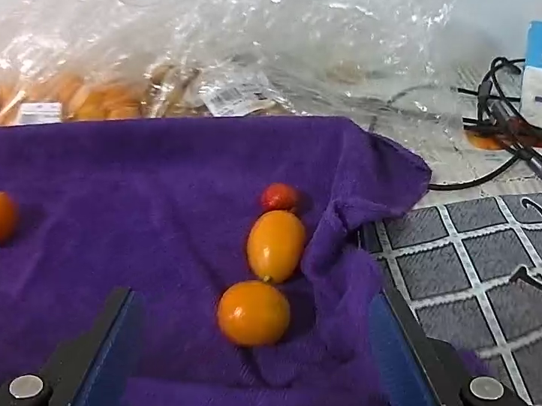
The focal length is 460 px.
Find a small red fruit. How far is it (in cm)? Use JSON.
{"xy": [281, 197], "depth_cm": 27.8}
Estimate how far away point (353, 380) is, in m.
0.166
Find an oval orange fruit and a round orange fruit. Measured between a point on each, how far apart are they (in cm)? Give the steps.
Oval orange fruit: at (275, 246), depth ≈ 24.0 cm
Round orange fruit: at (253, 314), depth ≈ 20.6 cm
Offset across the image ≈ 2.9 cm
Depth offset = 24.0 - 20.6 = 3.4 cm
Total distance = √(offset across the image² + depth offset²) = √(2.9² + 3.4²) = 4.5 cm
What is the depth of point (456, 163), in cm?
32.1
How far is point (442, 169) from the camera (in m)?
0.315
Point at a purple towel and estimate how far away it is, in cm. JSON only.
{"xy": [135, 209], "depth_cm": 30.6}
